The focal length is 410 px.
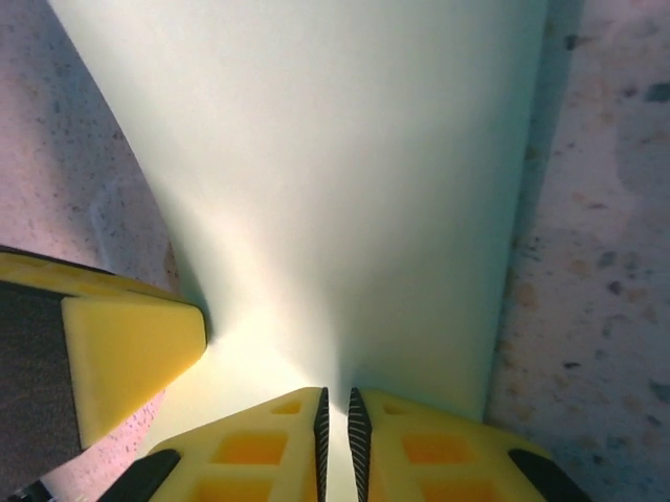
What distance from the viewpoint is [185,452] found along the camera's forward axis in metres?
0.063

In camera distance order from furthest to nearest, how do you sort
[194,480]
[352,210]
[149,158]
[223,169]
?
1. [149,158]
2. [223,169]
3. [352,210]
4. [194,480]

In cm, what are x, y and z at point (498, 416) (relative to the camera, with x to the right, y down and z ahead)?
(2.9, 2.9, 7.2)

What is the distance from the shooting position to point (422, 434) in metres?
0.069

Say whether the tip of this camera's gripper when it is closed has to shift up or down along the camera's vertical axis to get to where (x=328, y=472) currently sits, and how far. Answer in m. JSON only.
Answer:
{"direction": "down", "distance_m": 0.022}

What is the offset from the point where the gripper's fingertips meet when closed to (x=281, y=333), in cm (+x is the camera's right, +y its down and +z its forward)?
(-1.5, -1.5, 1.0)

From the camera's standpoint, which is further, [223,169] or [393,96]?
[223,169]

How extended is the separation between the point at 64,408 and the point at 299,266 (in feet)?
0.199

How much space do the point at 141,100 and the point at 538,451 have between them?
0.123 metres

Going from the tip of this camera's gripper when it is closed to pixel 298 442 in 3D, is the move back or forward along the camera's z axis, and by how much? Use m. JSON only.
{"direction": "back", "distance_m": 0.028}

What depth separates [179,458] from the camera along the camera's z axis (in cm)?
6.1

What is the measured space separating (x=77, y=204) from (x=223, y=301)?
0.091 meters

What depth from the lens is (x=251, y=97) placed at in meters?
0.085

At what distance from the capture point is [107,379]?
94 mm

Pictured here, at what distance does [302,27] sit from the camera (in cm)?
7.2

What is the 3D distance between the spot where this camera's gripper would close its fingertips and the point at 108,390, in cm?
5.5

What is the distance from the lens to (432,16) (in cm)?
5.8

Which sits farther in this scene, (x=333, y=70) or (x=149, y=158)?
(x=149, y=158)

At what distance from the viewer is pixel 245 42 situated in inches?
3.22

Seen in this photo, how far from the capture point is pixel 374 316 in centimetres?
8.1

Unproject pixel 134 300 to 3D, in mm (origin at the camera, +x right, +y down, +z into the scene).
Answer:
(-51, 12, 103)

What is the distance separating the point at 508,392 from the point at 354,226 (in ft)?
0.131

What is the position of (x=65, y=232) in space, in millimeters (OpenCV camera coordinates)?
(-120, -10, 179)

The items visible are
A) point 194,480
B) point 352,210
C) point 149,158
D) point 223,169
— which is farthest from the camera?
point 149,158

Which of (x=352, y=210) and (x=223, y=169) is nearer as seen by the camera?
(x=352, y=210)

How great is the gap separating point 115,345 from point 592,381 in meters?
0.097
